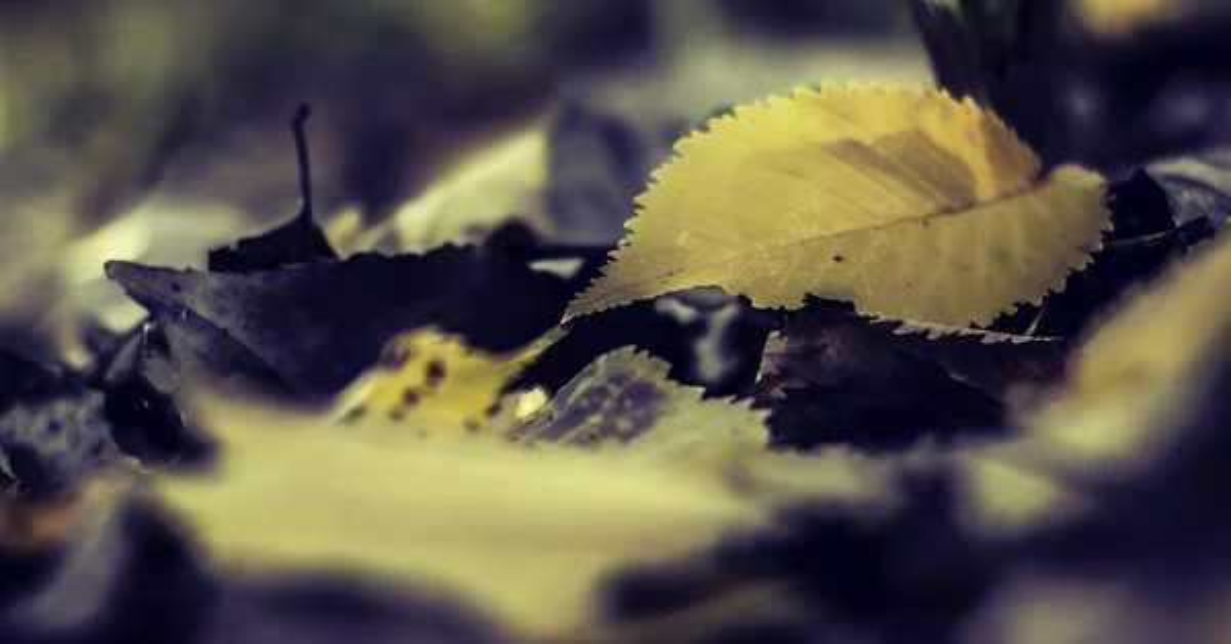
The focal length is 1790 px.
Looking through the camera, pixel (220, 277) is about 20.5 centimetres away.
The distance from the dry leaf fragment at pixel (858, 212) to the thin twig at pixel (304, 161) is 7.1 centimetres.
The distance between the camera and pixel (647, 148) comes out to 26.3 centimetres.
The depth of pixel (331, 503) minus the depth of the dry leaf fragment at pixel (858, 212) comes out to -5.0 centimetres.
